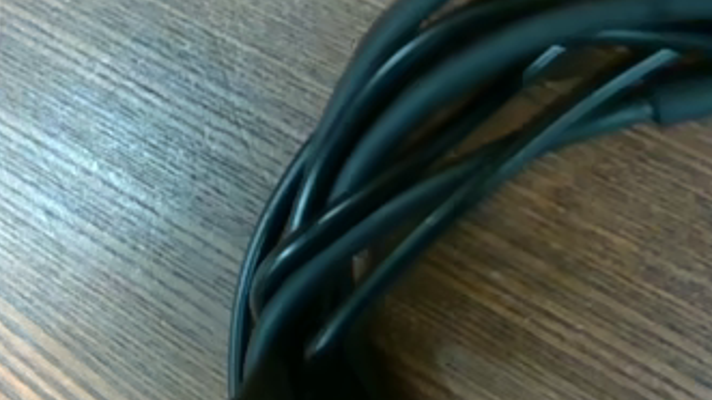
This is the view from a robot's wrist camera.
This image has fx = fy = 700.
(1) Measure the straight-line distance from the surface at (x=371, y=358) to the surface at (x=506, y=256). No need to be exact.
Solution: 3cm
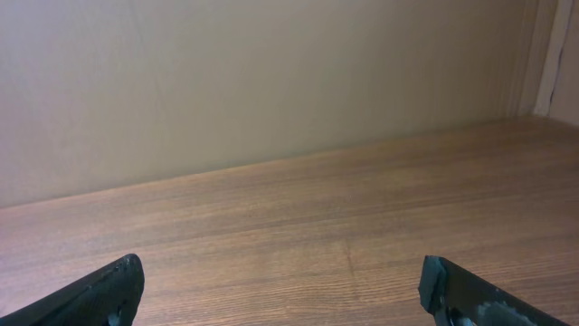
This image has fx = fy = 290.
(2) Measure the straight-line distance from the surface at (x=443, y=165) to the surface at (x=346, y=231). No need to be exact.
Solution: 23cm
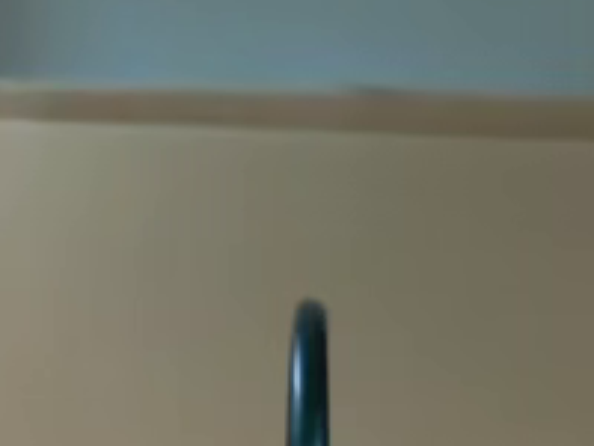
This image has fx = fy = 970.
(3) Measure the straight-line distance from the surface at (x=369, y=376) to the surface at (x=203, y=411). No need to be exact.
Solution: 15cm
